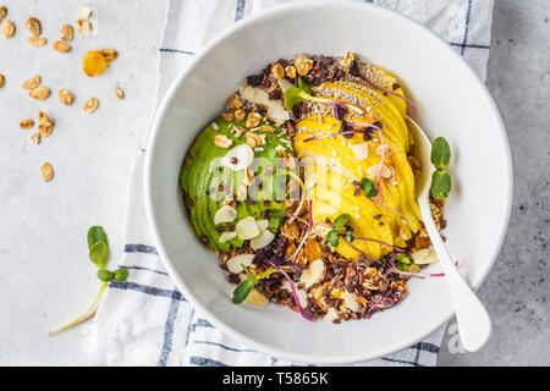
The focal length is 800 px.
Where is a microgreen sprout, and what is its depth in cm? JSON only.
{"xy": [103, 274], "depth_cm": 41.1}
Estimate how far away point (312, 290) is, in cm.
36.4
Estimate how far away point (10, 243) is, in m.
0.43
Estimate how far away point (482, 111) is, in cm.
33.8
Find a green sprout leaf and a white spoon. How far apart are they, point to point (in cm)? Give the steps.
Green sprout leaf: pixel (98, 246), depth ≈ 41.5 cm
White spoon: pixel (457, 286), depth ≈ 34.0 cm
Difference in the image plane ≈ 17.0 cm
Depth difference = 41.5 - 34.0 = 7.5 cm
Total distance = sqrt(difference in the image plane^2 + depth difference^2) = sqrt(17.0^2 + 7.5^2) = 18.6 cm
